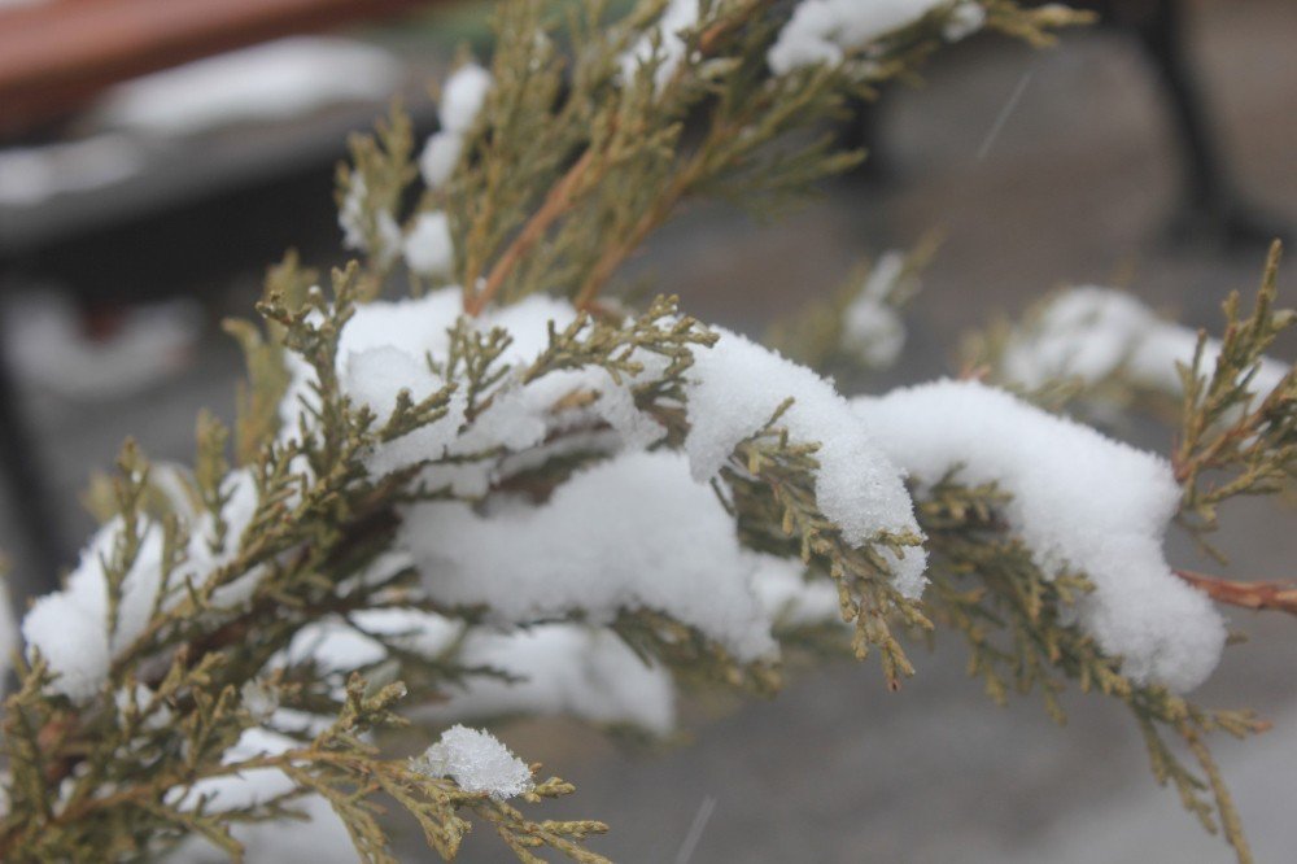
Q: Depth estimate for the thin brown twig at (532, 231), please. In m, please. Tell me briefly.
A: Depth: 0.449 metres.
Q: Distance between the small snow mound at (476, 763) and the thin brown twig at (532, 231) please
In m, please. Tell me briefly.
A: Straight line: 0.146 metres.
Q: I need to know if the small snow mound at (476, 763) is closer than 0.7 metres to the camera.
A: yes
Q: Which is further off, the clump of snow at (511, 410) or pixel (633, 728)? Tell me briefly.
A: Pixel (633, 728) lies farther out.
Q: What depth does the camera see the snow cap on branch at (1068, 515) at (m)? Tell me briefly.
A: 0.398 metres or so.
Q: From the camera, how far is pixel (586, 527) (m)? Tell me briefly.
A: I'd say 0.429 metres.
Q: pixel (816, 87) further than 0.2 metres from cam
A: yes
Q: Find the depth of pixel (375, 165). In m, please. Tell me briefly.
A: Estimated at 0.454 metres.
